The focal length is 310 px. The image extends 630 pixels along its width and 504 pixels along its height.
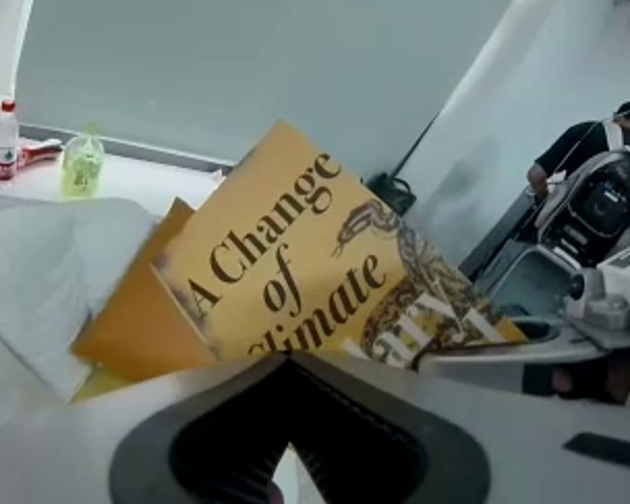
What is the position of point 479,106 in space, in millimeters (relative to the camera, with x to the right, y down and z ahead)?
(833, -696, 1373)

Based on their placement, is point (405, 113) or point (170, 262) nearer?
point (170, 262)

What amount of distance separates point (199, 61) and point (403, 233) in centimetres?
84.9

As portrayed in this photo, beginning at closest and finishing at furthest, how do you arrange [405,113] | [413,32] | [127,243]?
[127,243]
[413,32]
[405,113]

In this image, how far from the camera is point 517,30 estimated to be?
1192 millimetres

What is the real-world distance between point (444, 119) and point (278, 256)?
1.63 meters

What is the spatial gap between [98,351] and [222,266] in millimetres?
472

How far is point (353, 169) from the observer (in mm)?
1462

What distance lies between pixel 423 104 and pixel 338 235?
1478mm

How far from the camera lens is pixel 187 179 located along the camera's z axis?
1.03 metres

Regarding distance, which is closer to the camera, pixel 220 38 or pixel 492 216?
pixel 220 38

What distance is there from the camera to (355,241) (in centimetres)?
19.2

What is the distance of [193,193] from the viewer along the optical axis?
992 mm

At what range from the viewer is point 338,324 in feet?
0.62

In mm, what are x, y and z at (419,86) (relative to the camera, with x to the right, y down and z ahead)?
(492, -741, 1279)

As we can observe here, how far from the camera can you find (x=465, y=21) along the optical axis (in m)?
1.12

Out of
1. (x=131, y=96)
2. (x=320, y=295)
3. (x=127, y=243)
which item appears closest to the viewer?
(x=320, y=295)

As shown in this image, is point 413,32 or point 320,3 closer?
point 320,3

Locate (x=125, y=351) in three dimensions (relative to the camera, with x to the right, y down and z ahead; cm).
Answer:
(-34.3, 19.2, 51.0)

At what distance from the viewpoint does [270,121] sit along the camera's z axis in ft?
3.35

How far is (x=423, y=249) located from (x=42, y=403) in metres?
0.65

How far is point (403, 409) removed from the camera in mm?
76

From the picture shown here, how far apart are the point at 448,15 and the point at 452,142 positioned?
61.5 cm
